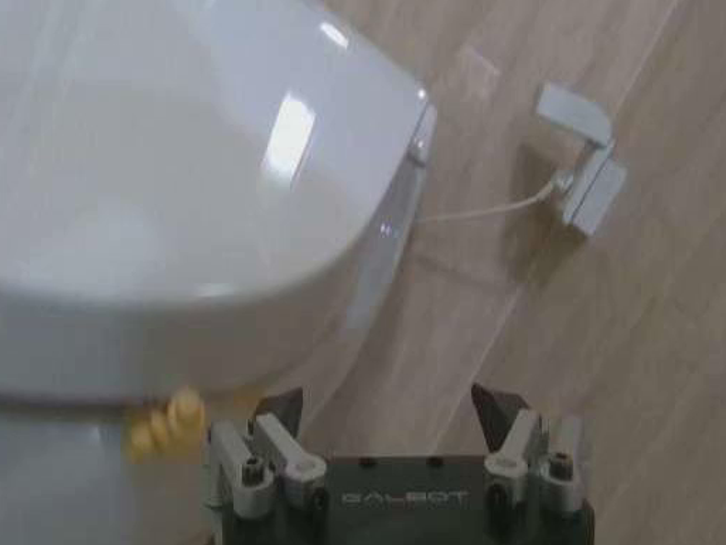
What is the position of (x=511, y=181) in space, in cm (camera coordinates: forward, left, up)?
(77.3, -25.5, 11.7)

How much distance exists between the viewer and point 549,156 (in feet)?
2.49

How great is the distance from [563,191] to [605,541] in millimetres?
421

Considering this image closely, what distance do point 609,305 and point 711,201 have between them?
0.15 meters

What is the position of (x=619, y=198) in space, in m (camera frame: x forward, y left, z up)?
(0.688, -0.395, 0.085)

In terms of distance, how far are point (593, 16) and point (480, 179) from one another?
266mm

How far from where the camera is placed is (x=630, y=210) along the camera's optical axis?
644 mm

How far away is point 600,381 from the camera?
54.4 cm

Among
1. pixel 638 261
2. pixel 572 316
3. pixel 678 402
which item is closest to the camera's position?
pixel 678 402

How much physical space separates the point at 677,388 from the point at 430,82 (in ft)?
1.66

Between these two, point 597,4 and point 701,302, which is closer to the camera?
point 701,302

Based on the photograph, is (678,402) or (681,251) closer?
(678,402)

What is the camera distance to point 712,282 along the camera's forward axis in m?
0.45

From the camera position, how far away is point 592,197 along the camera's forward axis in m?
0.69

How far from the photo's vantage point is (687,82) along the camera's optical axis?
25.57 inches

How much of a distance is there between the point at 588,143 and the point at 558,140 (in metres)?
0.06

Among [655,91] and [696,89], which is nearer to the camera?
[696,89]

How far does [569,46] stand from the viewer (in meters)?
0.74

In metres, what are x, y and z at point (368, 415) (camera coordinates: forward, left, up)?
(0.833, -0.011, -0.195)

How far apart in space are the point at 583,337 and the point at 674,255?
14.4 centimetres

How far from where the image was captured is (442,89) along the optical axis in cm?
76.7

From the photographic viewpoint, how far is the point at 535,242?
0.77 meters

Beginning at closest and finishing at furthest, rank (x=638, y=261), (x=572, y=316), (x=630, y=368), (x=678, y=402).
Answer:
(x=678, y=402)
(x=630, y=368)
(x=638, y=261)
(x=572, y=316)
